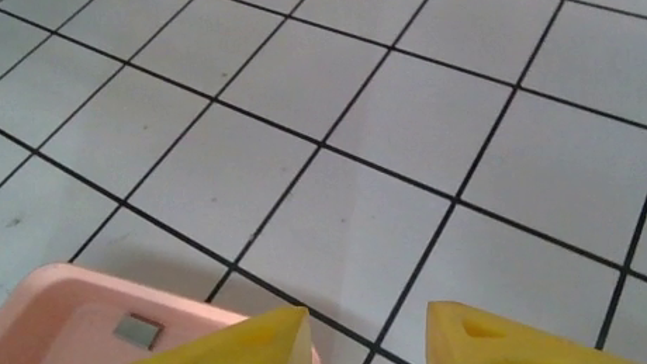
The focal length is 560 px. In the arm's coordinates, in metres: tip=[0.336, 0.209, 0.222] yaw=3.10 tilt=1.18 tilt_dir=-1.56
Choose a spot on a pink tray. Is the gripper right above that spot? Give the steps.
Pink tray: at (59, 318)
Spot straight below the gripper: below the image
Gap right in the image ≈ -0.205 m
Gap up in the image ≈ 0.094 m
Image right, in the arm's axes = (cos(yaw), sin(yaw)) = (cos(3.10), sin(3.10)) = (-0.999, 0.042)
Image up, in the arm's axes = (-sin(yaw), cos(yaw)) = (-0.042, -0.999)
Move = gap right * image right + gap up * image up = -0.205 * (-0.999, 0.042) + 0.094 * (-0.042, -0.999) = (0.201, -0.103) m
Target = tip + move = (0.336, 0.209) + (0.201, -0.103) = (0.537, 0.106) m
Length of the move = sqrt(0.201^2 + (-0.103)^2) = 0.226 m
Lined up (within 0.02 m)? 0.226 >= 0.02, so no
